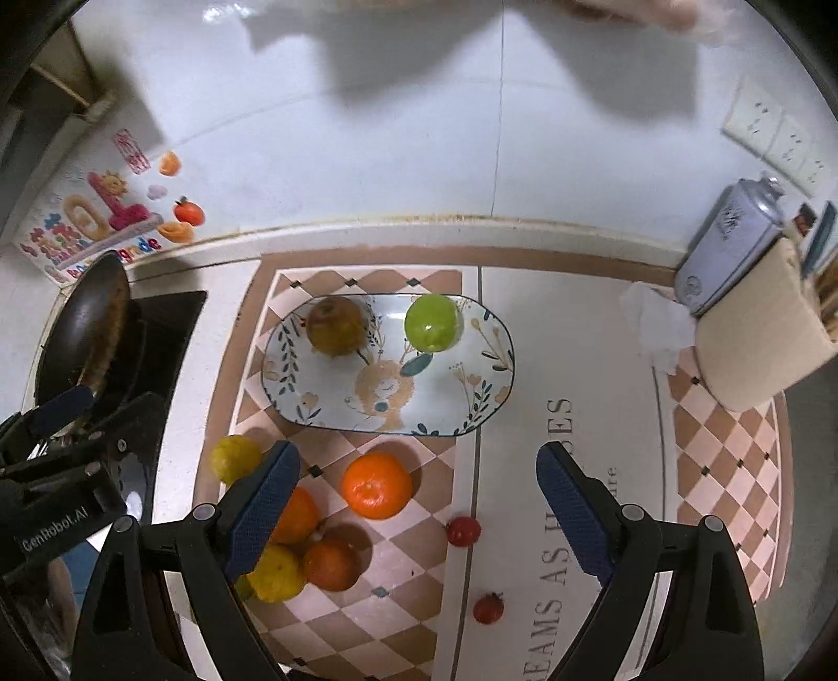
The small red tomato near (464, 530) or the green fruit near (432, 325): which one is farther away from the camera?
the green fruit
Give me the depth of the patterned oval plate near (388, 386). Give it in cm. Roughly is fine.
34 cm
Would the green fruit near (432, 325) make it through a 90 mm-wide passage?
yes
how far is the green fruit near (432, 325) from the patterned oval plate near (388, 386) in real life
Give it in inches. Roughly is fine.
3 in
